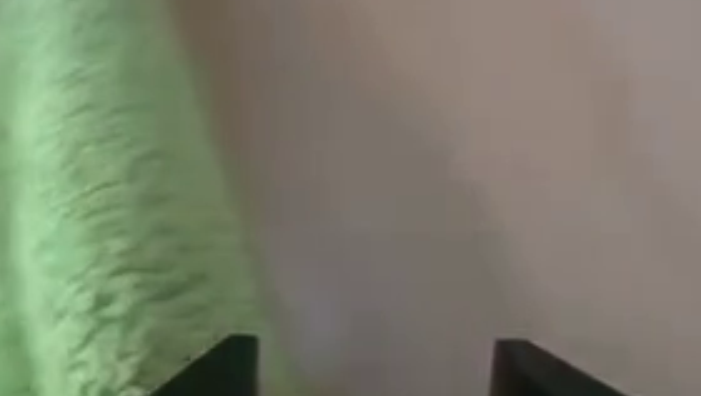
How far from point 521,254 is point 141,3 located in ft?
0.273

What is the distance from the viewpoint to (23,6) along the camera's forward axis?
0.501 ft

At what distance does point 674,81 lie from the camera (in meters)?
0.150

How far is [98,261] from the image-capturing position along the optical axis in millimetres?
125

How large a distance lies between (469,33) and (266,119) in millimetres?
42

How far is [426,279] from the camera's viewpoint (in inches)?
5.45

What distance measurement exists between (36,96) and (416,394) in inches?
3.27

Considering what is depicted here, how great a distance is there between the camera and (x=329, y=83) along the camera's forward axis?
15.4 centimetres

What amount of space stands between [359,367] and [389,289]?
14 millimetres

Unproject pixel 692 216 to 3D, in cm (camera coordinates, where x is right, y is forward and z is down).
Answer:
(5.8, 14.0, 0.3)

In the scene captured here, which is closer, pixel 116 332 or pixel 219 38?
pixel 116 332

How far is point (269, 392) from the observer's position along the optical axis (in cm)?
13.0

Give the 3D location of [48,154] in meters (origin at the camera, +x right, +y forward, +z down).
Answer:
(-0.051, 0.134, -0.007)

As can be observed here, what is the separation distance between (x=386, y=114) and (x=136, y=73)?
45 millimetres

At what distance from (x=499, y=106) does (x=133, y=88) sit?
0.215ft

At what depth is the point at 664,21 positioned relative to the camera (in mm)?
155

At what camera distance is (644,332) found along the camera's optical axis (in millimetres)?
133

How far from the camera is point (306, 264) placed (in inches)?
5.52

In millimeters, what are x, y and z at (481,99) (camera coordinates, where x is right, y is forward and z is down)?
(24, 151, -18)
